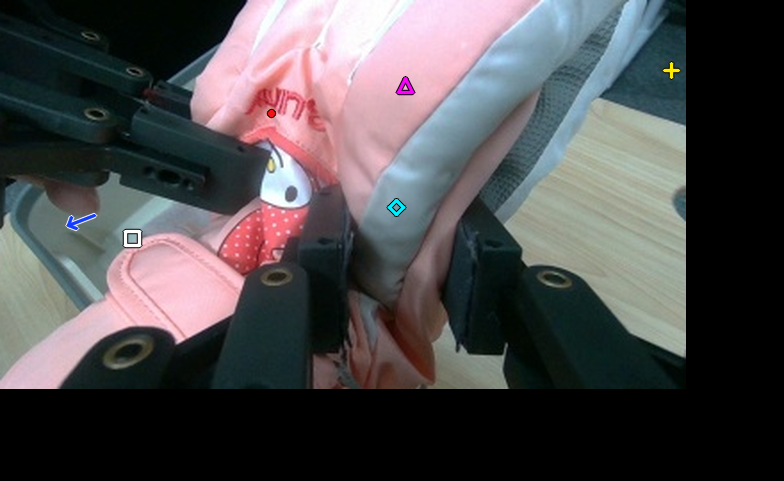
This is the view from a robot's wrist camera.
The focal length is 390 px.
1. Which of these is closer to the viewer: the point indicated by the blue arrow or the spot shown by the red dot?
It looks like the spot shown by the red dot is nearer.
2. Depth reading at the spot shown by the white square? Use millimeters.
It's roughly 379 mm from the lens.
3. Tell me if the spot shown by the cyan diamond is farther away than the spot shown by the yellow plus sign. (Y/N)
N
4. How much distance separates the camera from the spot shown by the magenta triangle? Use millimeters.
About 70 mm.
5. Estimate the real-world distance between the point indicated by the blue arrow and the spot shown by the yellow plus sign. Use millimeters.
I'd say 1566 mm.
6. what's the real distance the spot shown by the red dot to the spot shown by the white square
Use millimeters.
My estimate is 340 mm.
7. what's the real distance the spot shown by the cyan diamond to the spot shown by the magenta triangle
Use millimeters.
Close to 24 mm.
